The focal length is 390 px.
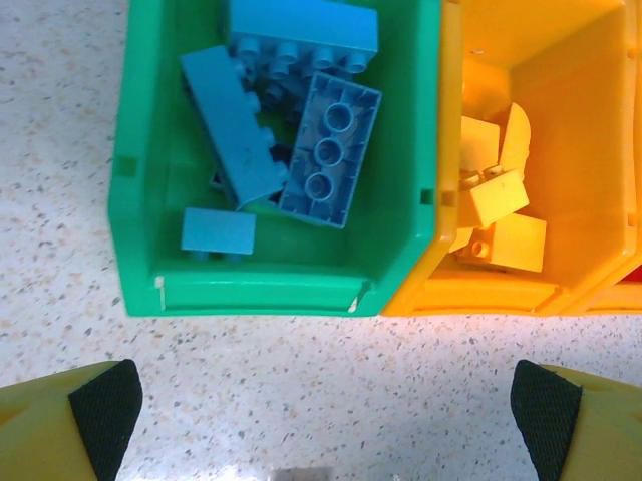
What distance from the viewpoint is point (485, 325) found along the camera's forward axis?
0.262 m

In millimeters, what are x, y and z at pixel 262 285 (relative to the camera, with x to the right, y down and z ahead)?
(-26, 20, 173)

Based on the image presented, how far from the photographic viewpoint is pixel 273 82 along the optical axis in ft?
0.622

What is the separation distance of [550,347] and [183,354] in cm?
25.0

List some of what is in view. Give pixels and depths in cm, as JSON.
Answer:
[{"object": "green bin", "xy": [271, 291], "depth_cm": 17.7}]

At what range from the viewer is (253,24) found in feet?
0.505

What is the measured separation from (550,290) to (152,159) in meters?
0.218

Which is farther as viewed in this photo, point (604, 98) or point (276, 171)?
point (604, 98)

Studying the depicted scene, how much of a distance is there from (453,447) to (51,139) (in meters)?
0.291

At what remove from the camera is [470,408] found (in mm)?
256

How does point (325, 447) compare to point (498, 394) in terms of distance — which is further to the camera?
point (498, 394)

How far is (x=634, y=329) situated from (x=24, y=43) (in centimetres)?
44.1

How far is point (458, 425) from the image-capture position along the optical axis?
25.3 centimetres

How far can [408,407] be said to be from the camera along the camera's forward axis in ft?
0.794

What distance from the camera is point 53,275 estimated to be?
0.609ft

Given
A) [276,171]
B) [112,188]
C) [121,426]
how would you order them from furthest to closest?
[276,171]
[112,188]
[121,426]

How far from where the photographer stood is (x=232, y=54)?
6.37 inches

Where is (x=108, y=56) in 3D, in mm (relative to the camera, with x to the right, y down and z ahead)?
(-108, -93, 197)
